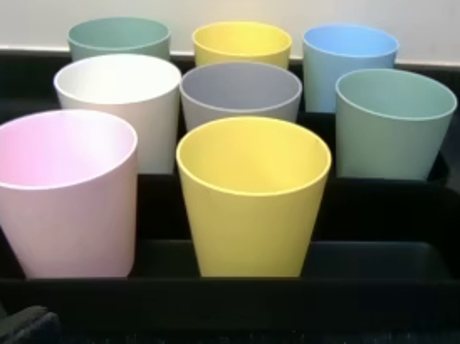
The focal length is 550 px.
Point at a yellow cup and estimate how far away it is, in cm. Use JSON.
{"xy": [254, 160], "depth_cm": 29.4}
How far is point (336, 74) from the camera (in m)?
0.40
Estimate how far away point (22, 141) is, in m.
0.27
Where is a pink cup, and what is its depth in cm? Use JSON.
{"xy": [56, 158], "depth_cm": 27.9}
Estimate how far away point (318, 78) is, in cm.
40.8
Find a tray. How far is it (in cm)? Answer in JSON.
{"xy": [402, 262], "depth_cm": 33.7}
